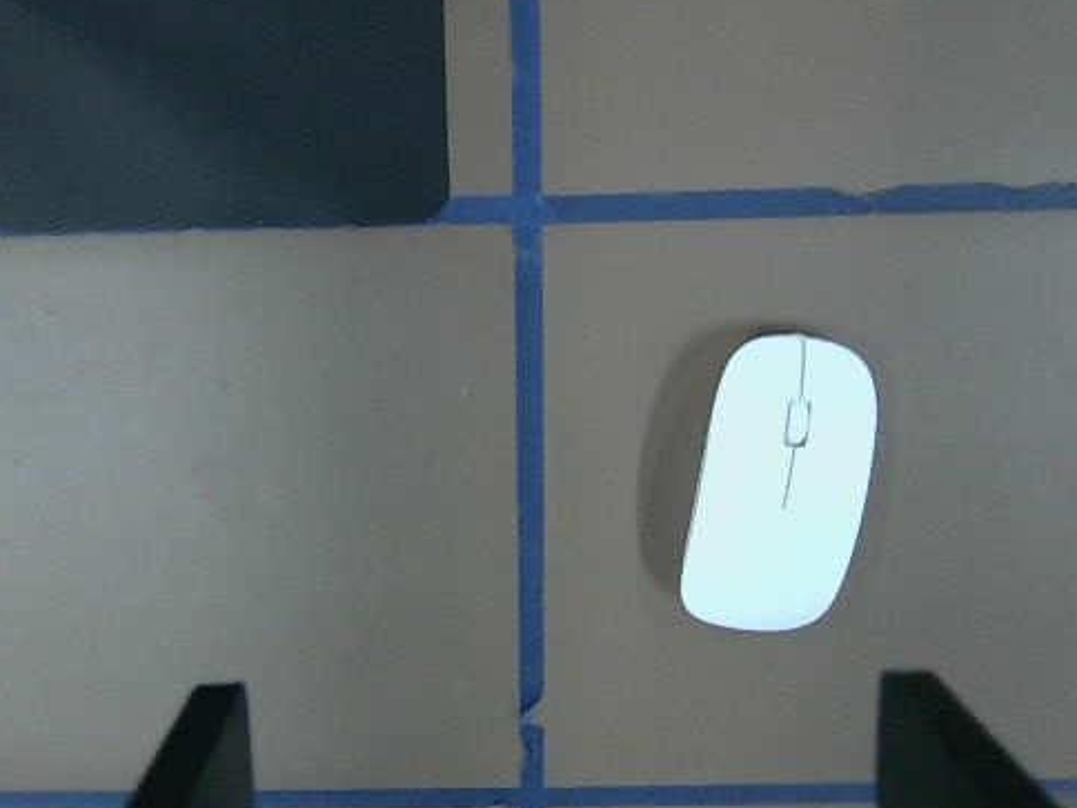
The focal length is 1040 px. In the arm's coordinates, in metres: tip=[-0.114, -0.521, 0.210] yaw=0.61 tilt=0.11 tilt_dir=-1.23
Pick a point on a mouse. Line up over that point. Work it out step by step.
Mouse: at (784, 475)
Going straight down, the gripper lands at: (532, 360)
Error right in the picture ~ 0.085 m
Error up in the picture ~ -0.039 m
Picture right, in the arm's axes = (cos(yaw), sin(yaw)) = (cos(0.61), sin(0.61)) = (0.820, 0.573)
Picture up, in the arm's axes = (-sin(yaw), cos(yaw)) = (-0.573, 0.820)
Move = error right * picture right + error up * picture up = 0.085 * (0.820, 0.573) + (-0.039) * (-0.573, 0.820) = (0.092, 0.017) m
Goal = tip + move = (-0.114, -0.521) + (0.092, 0.017) = (-0.022, -0.504) m
Length of the move = sqrt(0.092**2 + 0.017**2) = 0.094 m
Already lined up (within 0.02 m)? 0.094 >= 0.02, so no
